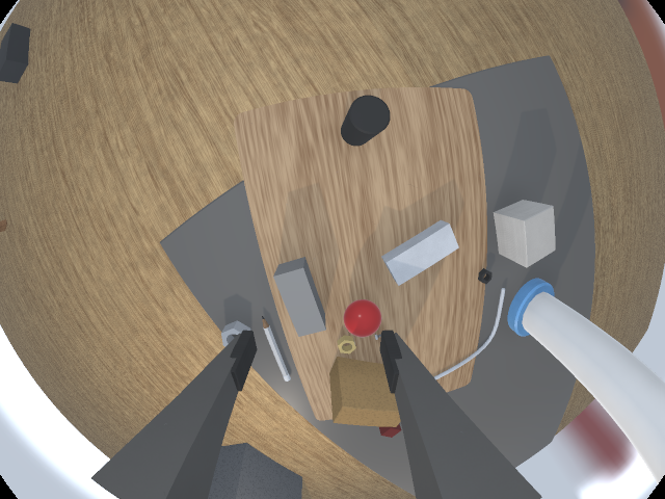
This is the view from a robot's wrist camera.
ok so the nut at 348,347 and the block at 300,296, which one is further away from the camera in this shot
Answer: the nut
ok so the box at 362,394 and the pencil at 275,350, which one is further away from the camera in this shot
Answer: the pencil
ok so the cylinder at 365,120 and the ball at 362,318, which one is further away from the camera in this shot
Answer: the ball
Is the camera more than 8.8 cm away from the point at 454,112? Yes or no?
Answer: yes
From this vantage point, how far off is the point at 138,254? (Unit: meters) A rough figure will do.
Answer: ~0.89 m
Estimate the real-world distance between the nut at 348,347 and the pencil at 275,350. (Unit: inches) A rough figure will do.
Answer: ~3 in
